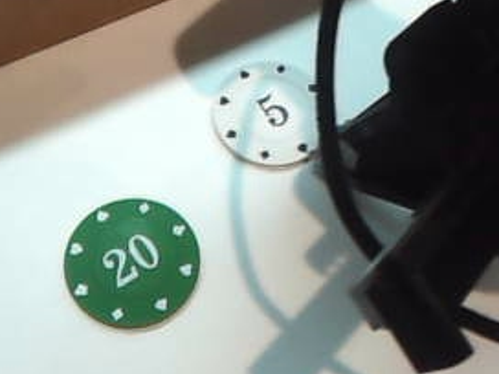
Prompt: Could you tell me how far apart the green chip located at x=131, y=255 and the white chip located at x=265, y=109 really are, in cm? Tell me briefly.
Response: Around 6.5 cm, point to point.

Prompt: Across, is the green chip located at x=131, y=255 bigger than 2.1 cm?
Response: yes

